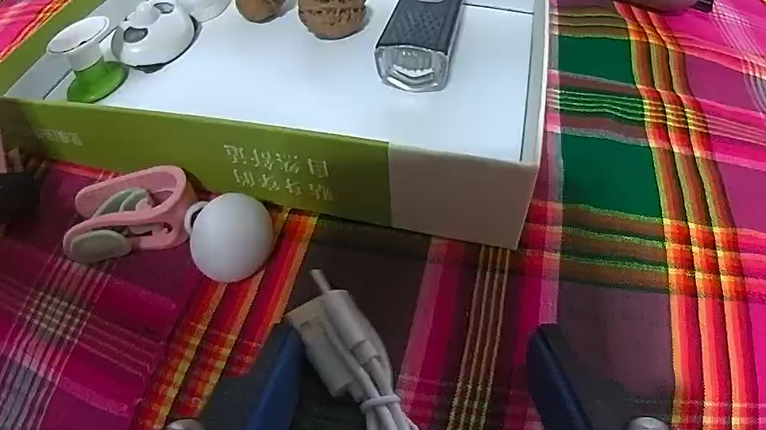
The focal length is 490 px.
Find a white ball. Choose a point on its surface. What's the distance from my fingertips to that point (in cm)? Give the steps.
Where the fingertips would meet: at (414, 346), depth ≈ 12.9 cm
White ball: at (230, 235), depth ≈ 12.3 cm
Ahead = object depth - fingertip depth = 12.3 - 12.9 = -0.6 cm
Right of the fingertips ≈ -4.9 cm
Down from the fingertips ≈ -3.0 cm
Straight-line distance = sqrt(ahead^2 + right^2 + down^2) = sqrt((-0.6)^2 + (-4.9)^2 + (-3.0)^2) = 5.8 cm
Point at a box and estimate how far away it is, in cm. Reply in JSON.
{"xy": [254, 155], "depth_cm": 13.3}
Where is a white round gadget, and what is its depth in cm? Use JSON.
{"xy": [151, 36], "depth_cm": 19.8}
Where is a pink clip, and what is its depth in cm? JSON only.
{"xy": [127, 220], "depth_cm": 13.2}
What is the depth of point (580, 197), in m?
0.155
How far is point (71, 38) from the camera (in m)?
0.173
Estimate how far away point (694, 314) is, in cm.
12.7
